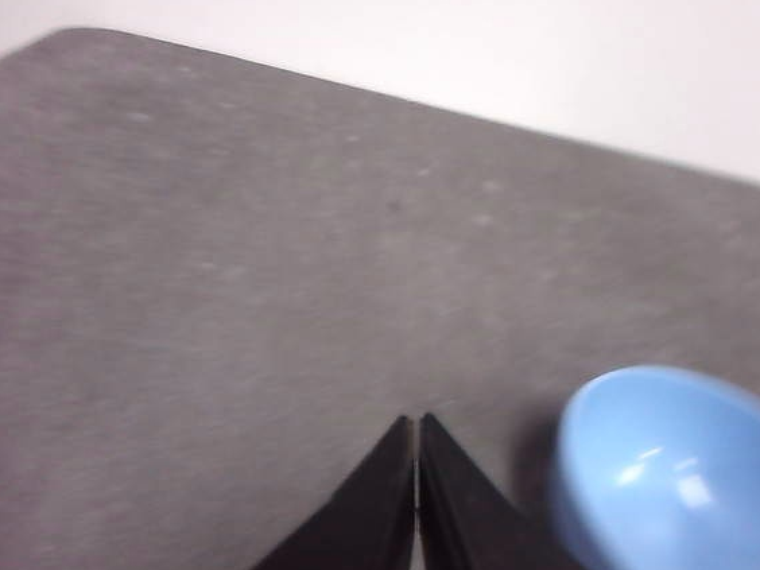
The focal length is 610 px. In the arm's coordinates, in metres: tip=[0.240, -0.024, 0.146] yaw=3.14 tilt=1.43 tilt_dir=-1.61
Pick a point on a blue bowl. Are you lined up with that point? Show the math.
Blue bowl: pixel (697, 489)
Going straight down, the gripper lands: below the image
Offset right in the image ≈ 0.164 m
Offset up in the image ≈ 0.114 m
Image right, in the arm's axes = (cos(yaw), sin(yaw)) = (cos(3.14), sin(3.14)) = (-1.000, 0.002)
Image up, in the arm's axes = (-sin(yaw), cos(yaw)) = (-0.002, -1.000)
Move = offset right × image right + offset up × image up = 0.164 × (-1.000, 0.002) + 0.114 × (-0.002, -1.000) = (-0.164, -0.114) m
Target = tip + move = (0.240, -0.024) + (-0.164, -0.114) = (0.076, -0.138) m
Length of the move = √((-0.164)² + (-0.114)²) = 0.200 m
Lined up (within 0.02 m)? 0.200 ≥ 0.02, so no
